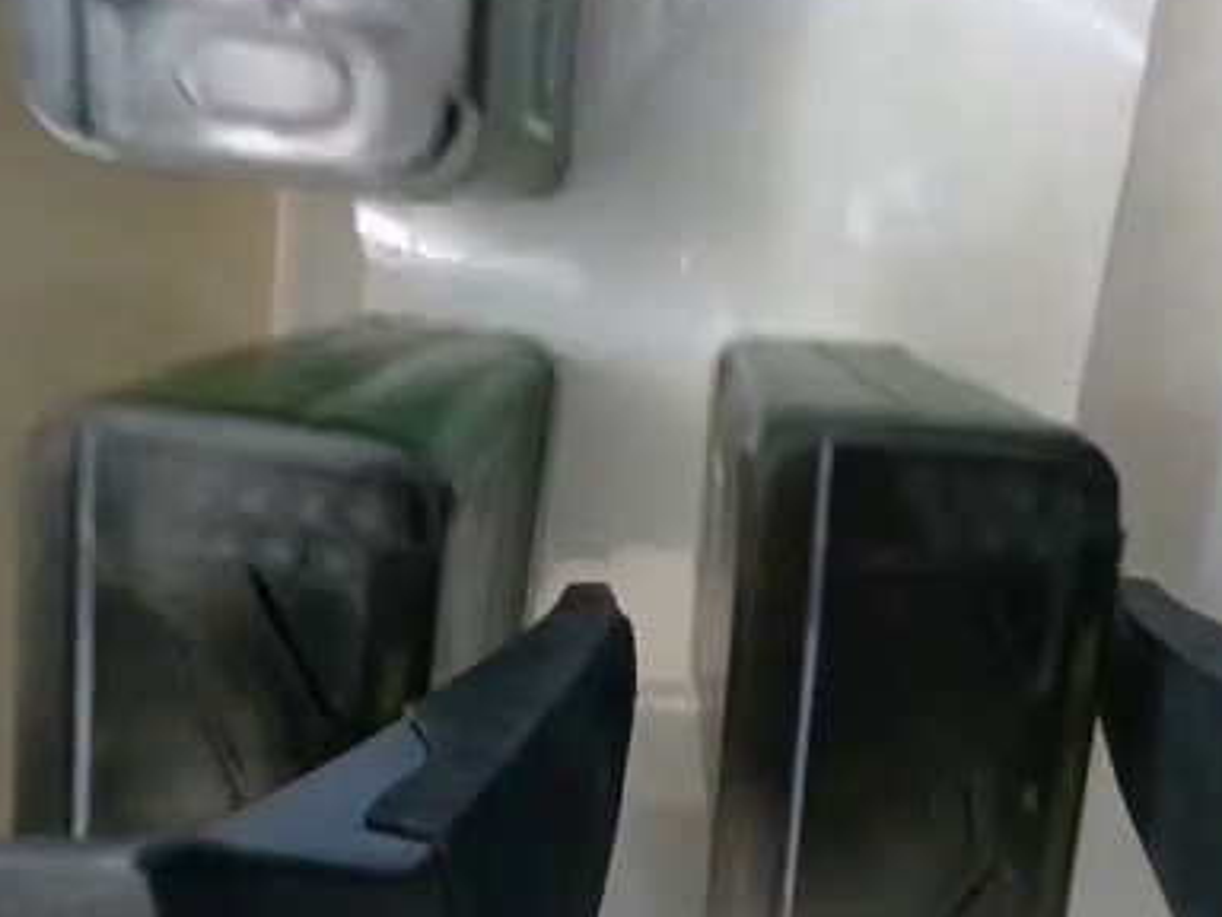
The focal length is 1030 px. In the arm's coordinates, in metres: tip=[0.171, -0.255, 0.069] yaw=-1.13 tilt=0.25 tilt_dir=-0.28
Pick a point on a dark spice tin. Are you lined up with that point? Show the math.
Dark spice tin: pixel (902, 657)
Where the gripper would land: (861, 638)
Error right in the image ≈ -0.002 m
Error up in the image ≈ 0.007 m
Image right, in the arm's axes = (cos(yaw), sin(yaw)) = (cos(-1.13), sin(-1.13)) = (0.427, -0.904)
Image up, in the arm's axes = (-sin(yaw), cos(yaw)) = (0.904, 0.427)
Move = error right × image right + error up × image up = -0.002 × (0.427, -0.904) + 0.007 × (0.904, 0.427) = (0.005, 0.005) m
Goal = tip + move = (0.171, -0.255) + (0.005, 0.005) = (0.176, -0.250) m
Length of the move = √(0.005² + 0.005²) = 0.007 m
Lined up (within 0.02 m)? 0.007 < 0.02, so yes
